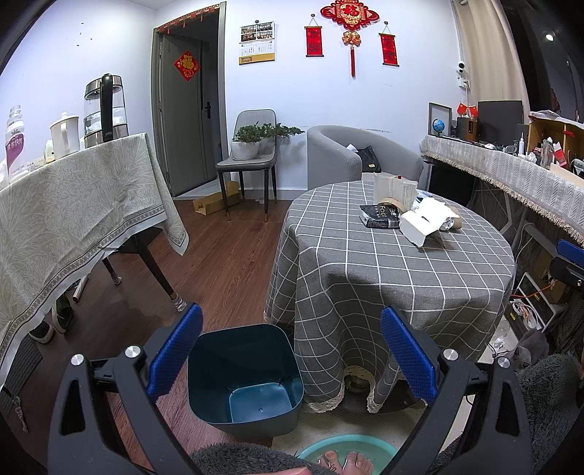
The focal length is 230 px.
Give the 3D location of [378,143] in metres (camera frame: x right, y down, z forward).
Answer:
(0.677, -0.755, 1.507)

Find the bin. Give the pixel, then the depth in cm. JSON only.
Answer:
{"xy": [245, 376], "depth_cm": 58.0}

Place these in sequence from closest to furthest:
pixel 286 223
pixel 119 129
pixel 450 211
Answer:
pixel 450 211 → pixel 286 223 → pixel 119 129

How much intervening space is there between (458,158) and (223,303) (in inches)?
63.69

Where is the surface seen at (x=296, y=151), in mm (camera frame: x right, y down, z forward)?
(54, -781, 1837)

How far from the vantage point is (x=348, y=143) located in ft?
5.169

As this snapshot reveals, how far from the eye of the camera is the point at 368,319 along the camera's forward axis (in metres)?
0.284

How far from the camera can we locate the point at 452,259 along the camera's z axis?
10.82 inches

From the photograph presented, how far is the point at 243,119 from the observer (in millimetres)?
1673

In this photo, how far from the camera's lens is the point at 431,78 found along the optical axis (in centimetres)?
125.4

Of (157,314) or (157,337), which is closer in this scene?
(157,337)

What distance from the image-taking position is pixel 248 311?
894mm

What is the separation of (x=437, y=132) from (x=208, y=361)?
7.033 feet

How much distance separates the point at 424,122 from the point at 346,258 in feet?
6.332

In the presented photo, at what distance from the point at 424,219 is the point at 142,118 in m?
2.512

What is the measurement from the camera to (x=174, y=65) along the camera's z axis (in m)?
1.707

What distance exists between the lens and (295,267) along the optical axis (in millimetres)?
420

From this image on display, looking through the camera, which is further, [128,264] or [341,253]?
[128,264]
